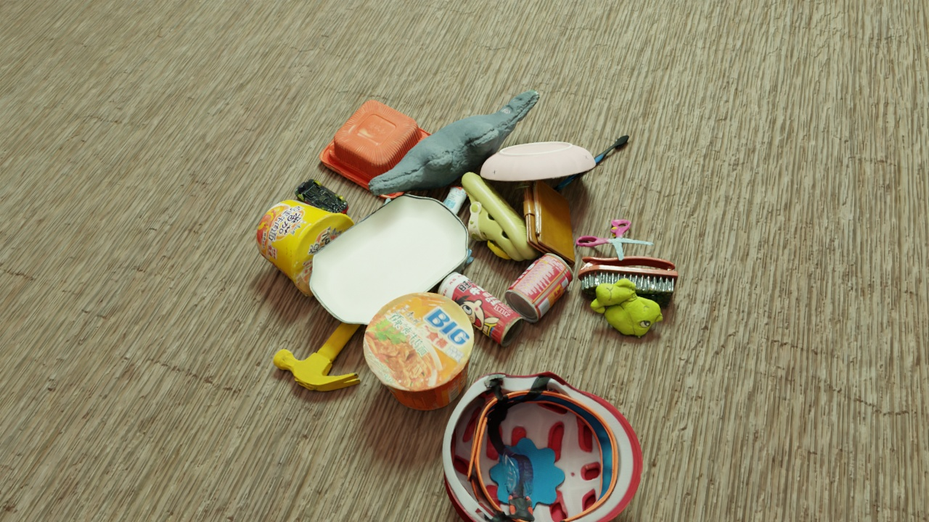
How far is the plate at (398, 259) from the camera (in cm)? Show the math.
Endpoints: (320, 304), (457, 216)
Actual size ≈ 25.6 cm
Apparent size = √((457 - 320)² + (304 - 216)²) = 163 px
Focal length ≈ 670 px
Depth = focal length × actual size / apparent size = 670 × 25.6 / 163 = 105.2 cm
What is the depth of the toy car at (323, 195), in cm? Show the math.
Endpoints: (297, 186), (348, 207)
Actual size ≈ 9.6 cm
Apparent size = √((348 - 297)² + (207 - 186)²) = 55 px
Depth = focal length × actual size / apparent size = 670 × 9.6 / 55 = 116.9 cm
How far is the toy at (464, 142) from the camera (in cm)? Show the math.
Endpoints: (374, 195), (538, 96)
Actual size ≈ 32.9 cm
Apparent size = √((538 - 374)² + (195 - 96)²) = 192 px
Depth = focal length × actual size / apparent size = 670 × 32.9 / 192 = 114.8 cm
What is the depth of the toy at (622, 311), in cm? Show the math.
Endpoints: (597, 285), (648, 330)
Actual size ≈ 10.1 cm
Apparent size = √((648 - 597)² + (330 - 285)²) = 68 px
Depth = focal length × actual size / apparent size = 670 × 10.1 / 68 = 99.5 cm
